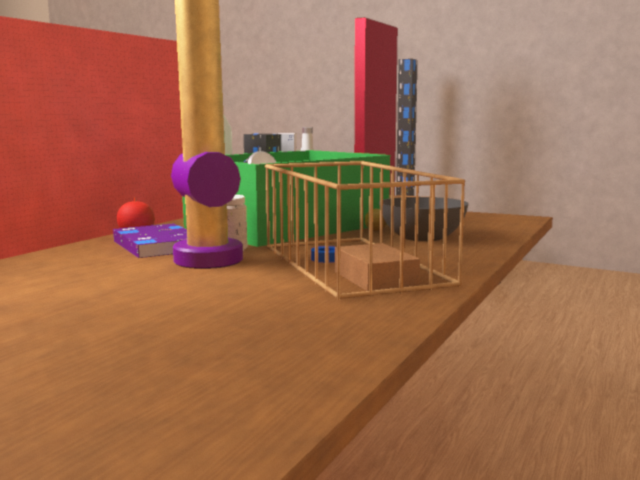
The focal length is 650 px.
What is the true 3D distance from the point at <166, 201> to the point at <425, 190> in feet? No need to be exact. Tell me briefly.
About 8 feet apart.

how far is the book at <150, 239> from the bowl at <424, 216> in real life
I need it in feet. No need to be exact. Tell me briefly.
About 2 feet.

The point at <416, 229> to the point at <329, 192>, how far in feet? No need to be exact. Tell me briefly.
Straight line: 1 foot.

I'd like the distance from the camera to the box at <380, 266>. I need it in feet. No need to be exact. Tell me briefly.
It's roughly 3 feet from the lens.

